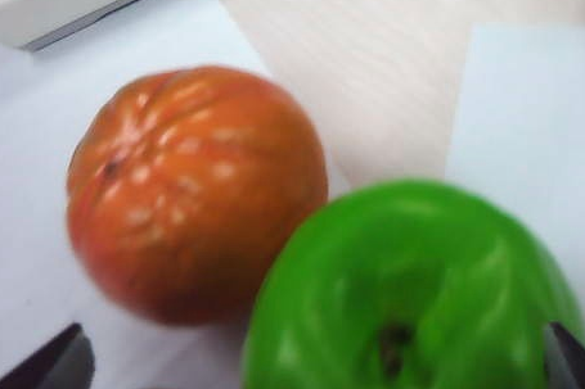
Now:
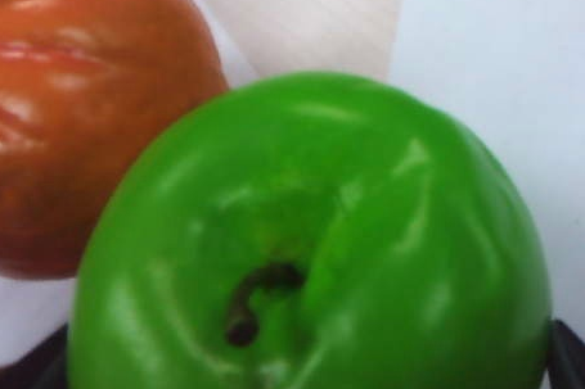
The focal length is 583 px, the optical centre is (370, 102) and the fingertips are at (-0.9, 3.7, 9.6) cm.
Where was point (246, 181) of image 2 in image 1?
[375, 261]
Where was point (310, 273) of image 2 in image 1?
[417, 330]
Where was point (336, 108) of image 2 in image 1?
[441, 212]
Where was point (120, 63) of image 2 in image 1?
[265, 161]
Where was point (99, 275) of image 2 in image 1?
[270, 324]
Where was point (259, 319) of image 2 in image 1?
[401, 361]
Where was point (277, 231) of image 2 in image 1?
[395, 299]
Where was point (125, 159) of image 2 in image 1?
[265, 233]
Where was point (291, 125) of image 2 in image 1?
[408, 222]
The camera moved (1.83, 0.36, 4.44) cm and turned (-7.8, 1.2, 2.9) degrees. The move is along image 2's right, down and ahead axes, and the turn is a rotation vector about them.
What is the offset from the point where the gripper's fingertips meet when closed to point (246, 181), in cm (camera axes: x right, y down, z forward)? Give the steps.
In image 1: (375, 261)
Lens distortion: small
With the camera's turn undone = (375, 261) rotated by (7.8, -1.2, -2.9) degrees = (369, 178)
Shift in x = 369 - 246 = 123 px
Pixels from centre = 369 - 370 = -1 px
Depth = (focal length * move right - pixels from centre * move ahead) / shift = (583 * 1.83 - (-1) * 4.44) / 123 = (1066.89 - (-4.44)) / 123 = 1071.33 / 123 = 8.7 cm
Right of the camera = (x - centre x) * depth / focal length = (246 - 370) * 8.7 / 583 = -1.9 cm
Down from the camera = (y - centre y) * depth / focal length = (181 - 102) * 8.7 / 583 = 1.2 cm
From the fingertips = (right, down, depth) - fingertips = (-1.9, 1.2, 8.7) - (-0.9, 3.7, 9.6) = (-1.0, -2.5, -0.9) cm
Would closing now pinch that exact spot? no
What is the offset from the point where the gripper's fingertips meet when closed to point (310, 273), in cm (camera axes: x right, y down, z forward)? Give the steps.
In image 1: (417, 330)
Lens distortion: small
With the camera's turn undone = (417, 330) rotated by (7.8, -1.2, -2.9) degrees = (412, 240)
Shift in x = 412 - 310 = 102 px
Pixels from centre = 412 - 370 = 42 px
Depth = (focal length * move right - pixels from centre * move ahead) / shift = (583 * 1.83 - 42 * 4.44) / 102 = (1066.89 - 186.48) / 102 = 880.41 / 102 = 8.6 cm
Right of the camera = (x - centre x) * depth / focal length = (310 - 370) * 8.6 / 583 = -0.9 cm
Down from the camera = (y - centre y) * depth / focal length = (273 - 102) * 8.6 / 583 = 2.5 cm
From the fingertips = (right, down, depth) - fingertips = (-0.9, 2.5, 8.6) - (-0.9, 3.7, 9.6) = (0.0, -1.2, -1.0) cm
Would closing now pinch that exact spot? maybe
